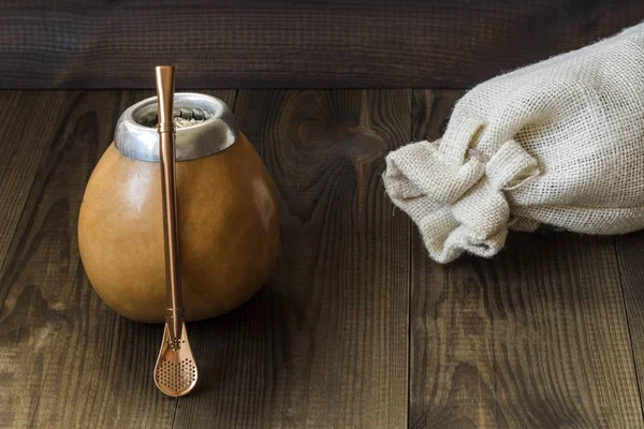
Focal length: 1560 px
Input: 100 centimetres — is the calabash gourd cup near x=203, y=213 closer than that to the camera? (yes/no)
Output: yes
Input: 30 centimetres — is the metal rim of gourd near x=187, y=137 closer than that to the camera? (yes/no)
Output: no
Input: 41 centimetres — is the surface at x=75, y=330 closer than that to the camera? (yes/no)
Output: no
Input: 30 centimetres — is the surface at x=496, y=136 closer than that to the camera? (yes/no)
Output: no
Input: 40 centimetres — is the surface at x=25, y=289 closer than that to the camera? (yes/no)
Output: no
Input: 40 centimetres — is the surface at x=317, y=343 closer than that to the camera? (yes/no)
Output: no
